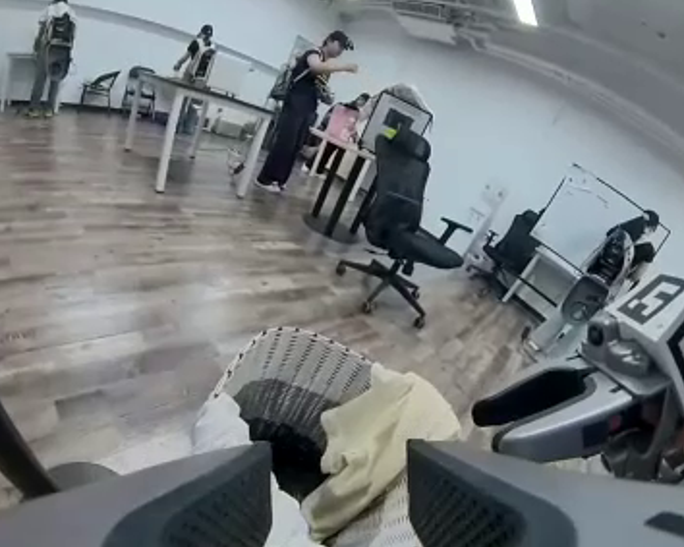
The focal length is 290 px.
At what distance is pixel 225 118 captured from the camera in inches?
177.31

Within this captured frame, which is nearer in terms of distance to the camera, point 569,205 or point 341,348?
point 341,348

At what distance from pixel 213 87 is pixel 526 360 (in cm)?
311.2

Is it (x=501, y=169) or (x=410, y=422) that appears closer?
(x=410, y=422)

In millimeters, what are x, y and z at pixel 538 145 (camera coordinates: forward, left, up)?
(3259, -2499, 1691)

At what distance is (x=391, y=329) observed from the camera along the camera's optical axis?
1.573 m

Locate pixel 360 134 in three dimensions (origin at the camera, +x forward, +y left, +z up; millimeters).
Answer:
(2188, -144, 1086)

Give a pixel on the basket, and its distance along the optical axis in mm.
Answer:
(296, 362), 600 mm

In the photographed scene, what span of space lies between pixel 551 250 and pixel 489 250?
2.583 feet

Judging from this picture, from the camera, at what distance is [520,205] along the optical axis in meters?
3.446

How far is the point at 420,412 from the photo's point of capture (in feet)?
1.542

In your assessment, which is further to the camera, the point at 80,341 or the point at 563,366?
the point at 80,341

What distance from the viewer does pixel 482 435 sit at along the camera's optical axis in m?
1.121

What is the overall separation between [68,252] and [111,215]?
0.437 meters

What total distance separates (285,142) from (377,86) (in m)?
2.868

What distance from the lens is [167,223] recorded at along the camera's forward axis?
1.504 meters

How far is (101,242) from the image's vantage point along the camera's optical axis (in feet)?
3.662

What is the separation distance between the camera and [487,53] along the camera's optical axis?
334.7cm
